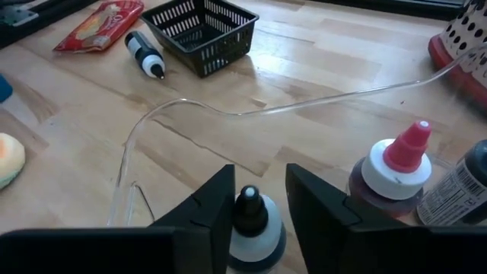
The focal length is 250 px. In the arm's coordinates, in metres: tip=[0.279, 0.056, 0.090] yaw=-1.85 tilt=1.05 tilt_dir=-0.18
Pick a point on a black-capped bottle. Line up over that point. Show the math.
Black-capped bottle: pixel (254, 227)
Going straight down, the gripper lands at: (279, 247)
Offset right in the picture ≈ -0.005 m
Offset up in the picture ≈ -0.023 m (measured in the arm's xy plane; from this camera angle, the point appears above the landing spot)
Picture right, in the arm's axes = (cos(yaw), sin(yaw)) = (cos(-1.85), sin(-1.85)) = (-0.276, -0.961)
Picture up, in the arm's axes = (-sin(yaw), cos(yaw)) = (0.961, -0.276)
Move = offset right · picture right + offset up · picture up = -0.005 · (-0.276, -0.961) + (-0.023) · (0.961, -0.276) = (-0.021, 0.011) m
Target = tip + move = (0.279, 0.056) + (-0.021, 0.011) = (0.258, 0.067) m
Length of the move = √((-0.021)² + 0.011²) = 0.024 m
Already lined up (within 0.02 m)? 0.024 ≥ 0.02, so no
